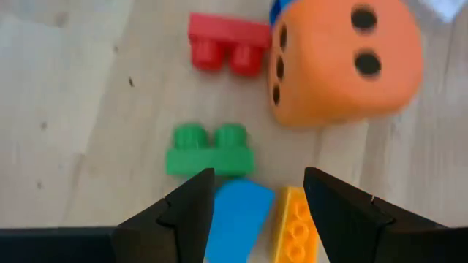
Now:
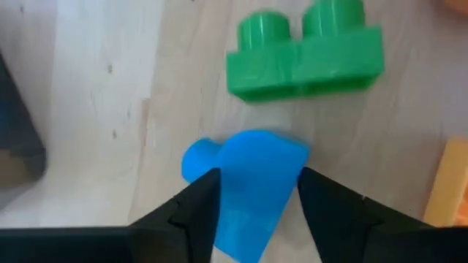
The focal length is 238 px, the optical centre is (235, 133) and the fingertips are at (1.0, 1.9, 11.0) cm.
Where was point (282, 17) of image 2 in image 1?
[202, 130]
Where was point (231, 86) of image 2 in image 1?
[168, 169]
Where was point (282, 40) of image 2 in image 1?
[202, 146]
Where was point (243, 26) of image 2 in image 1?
[178, 133]
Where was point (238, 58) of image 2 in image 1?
[174, 153]
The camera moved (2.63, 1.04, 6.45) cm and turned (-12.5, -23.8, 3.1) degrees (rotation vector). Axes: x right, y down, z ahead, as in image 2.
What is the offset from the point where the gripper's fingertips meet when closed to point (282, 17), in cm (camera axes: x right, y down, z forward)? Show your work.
In image 1: (202, 130)
Lens distortion: small
With the camera's turn undone = (202, 130) rotated by (12.5, 23.8, -3.1) degrees = (302, 75)
Parallax in y = 75 − 17 = 58 px
Pixels from centre = 75 − 133 = -58 px
Depth = (focal length × move down − pixels from centre × move ahead) ÷ parallax = (238 × 1.04 − (-58) × 6.45) ÷ 58 = (247.52 − (-374.1)) ÷ 58 = 621.62 ÷ 58 = 10.7 cm
Right of the camera = (x − centre x) × depth ÷ focal length = (282 − 235) × 10.7 ÷ 238 = 2.1 cm
Down from the camera = (y − centre y) × depth ÷ focal length = (17 − 133) × 10.7 ÷ 238 = -5.2 cm
Offset = (right, down, depth) − fingertips = (2.1, -5.2, 10.7) − (1.0, 1.9, 11.0) = (1.1, -7.1, -0.3) cm
Between the fingers? no
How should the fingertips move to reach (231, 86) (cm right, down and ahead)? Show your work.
In image 1: (168, 169)
Lens distortion: small
With the camera's turn undone = (168, 169) rotated by (12.5, 23.8, -3.1) degrees = (270, 117)
Parallax in x = 270 − 231 = 39 px
Pixels from centre = 270 − 235 = 35 px
Depth = (focal length × move right − pixels from centre × move ahead) ÷ parallax = (238 × 2.63 − 35 × 6.45) ÷ 39 = (625.94 − 225.75) ÷ 39 = 400.19 ÷ 39 = 10.3 cm
Right of the camera = (x − centre x) × depth ÷ focal length = (231 − 235) × 10.3 ÷ 238 = -0.2 cm
Down from the camera = (y − centre y) × depth ÷ focal length = (86 − 133) × 10.3 ÷ 238 = -2.0 cm
Offset = (right, down, depth) − fingertips = (-0.2, -2.0, 10.3) − (1.0, 1.9, 11.0) = (-1.2, -3.9, -0.7) cm
Between the fingers? no
